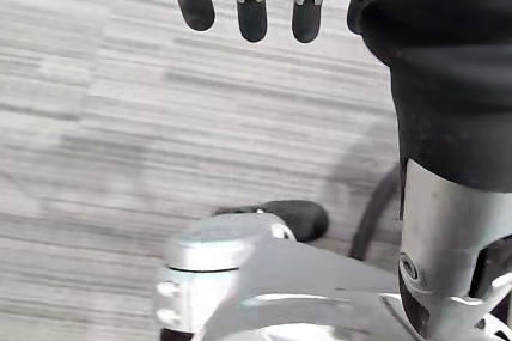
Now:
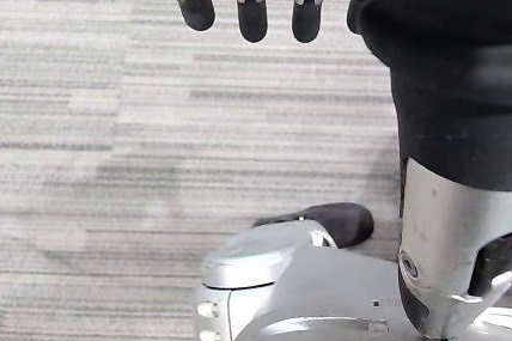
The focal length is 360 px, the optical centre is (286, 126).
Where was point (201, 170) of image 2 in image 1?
[167, 152]
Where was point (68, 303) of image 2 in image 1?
[16, 268]
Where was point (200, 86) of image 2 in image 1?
[176, 69]
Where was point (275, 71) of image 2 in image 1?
[253, 65]
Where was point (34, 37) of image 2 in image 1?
out of view
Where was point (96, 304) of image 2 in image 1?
[44, 272]
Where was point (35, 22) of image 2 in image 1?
out of view
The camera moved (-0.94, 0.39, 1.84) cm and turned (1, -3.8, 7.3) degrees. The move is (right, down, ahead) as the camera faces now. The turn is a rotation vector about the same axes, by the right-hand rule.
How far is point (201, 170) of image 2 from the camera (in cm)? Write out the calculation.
Same point in image 1: (167, 152)
Lens distortion: small
With the camera's turn undone = (167, 152) rotated by (-1, 3.8, -7.3) degrees = (197, 171)
Parallax in x = 197 − 201 = -4 px, too small to triangulate
Estimated depth ≈ 57.4 cm
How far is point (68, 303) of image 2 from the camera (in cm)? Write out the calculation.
Same point in image 1: (16, 268)
Lens distortion: small
With the camera's turn undone = (16, 268) rotated by (-1, 3.8, -7.3) degrees = (69, 299)
Parallax in y = 299 − 303 = -4 px, too small to triangulate
Estimated depth ≈ 52.6 cm
